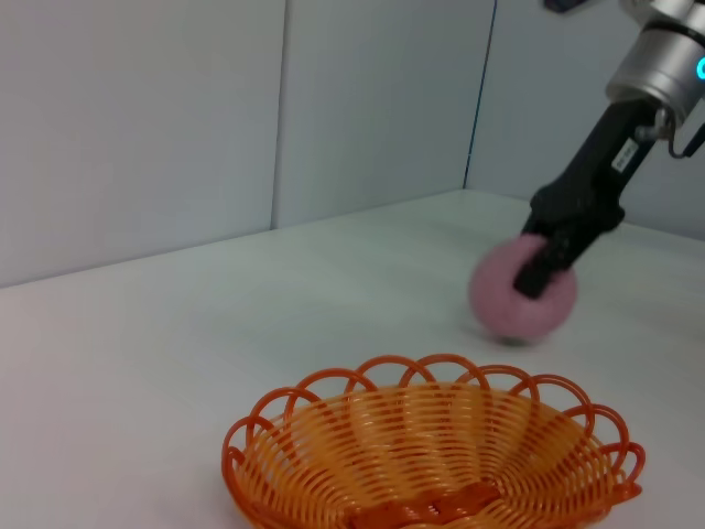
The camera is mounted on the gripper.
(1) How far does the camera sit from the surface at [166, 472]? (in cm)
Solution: Somewhere near 29.2 centimetres.
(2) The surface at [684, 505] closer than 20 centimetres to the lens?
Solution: no
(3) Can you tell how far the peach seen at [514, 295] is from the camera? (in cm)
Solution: The peach seen at [514, 295] sits about 43.4 centimetres away.
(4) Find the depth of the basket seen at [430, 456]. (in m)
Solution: The basket seen at [430, 456] sits about 0.299 metres away.
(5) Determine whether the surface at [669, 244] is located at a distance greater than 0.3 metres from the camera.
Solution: yes
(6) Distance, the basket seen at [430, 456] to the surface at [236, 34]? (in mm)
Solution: Estimated: 391 millimetres.
